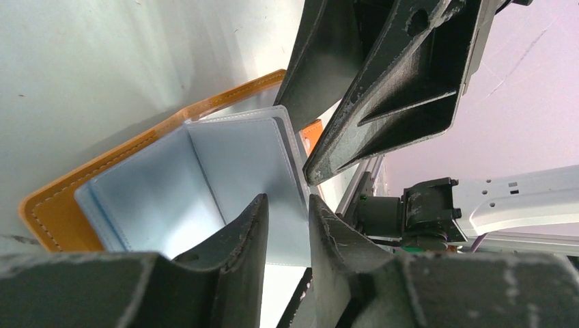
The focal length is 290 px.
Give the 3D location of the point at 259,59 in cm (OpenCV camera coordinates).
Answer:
(-2.5, -8.4, 23.2)

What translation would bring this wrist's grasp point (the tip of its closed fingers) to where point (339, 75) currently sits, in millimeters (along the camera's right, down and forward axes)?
(30, -70, 22)

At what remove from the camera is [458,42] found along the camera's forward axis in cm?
12.3

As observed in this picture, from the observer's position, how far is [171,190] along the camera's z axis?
0.140 metres

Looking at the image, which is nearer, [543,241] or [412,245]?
[412,245]

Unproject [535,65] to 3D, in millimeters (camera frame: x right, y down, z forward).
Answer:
(462, -188, 548)

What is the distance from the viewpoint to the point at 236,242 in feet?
0.281

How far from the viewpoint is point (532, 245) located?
658 mm

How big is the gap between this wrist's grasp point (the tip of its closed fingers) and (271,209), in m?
0.010

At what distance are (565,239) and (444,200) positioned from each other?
1.588 feet

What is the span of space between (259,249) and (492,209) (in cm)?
34.9

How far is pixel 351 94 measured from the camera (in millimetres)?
127

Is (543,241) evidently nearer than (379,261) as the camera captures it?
No

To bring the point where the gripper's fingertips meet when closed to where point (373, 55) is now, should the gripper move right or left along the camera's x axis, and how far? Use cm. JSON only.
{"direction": "right", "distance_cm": 3.6}

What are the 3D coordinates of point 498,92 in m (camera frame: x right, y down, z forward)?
(0.422, -0.147, 0.590)

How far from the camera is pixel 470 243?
404 mm

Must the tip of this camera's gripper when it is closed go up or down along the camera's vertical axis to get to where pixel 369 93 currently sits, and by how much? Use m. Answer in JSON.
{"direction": "up", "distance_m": 0.048}

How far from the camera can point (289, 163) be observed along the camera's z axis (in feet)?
0.435

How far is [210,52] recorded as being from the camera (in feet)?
0.591

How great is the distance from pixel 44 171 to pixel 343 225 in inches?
4.18

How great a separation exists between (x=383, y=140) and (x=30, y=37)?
150 millimetres

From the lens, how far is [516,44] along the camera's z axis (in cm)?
54.7

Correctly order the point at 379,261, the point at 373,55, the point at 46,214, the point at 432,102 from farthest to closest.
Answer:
1. the point at 432,102
2. the point at 373,55
3. the point at 46,214
4. the point at 379,261

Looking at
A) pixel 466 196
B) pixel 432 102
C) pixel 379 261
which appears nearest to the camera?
pixel 379 261

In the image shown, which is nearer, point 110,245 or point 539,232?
point 110,245

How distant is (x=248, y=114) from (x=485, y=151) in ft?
2.248

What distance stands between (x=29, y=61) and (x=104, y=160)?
4.0cm
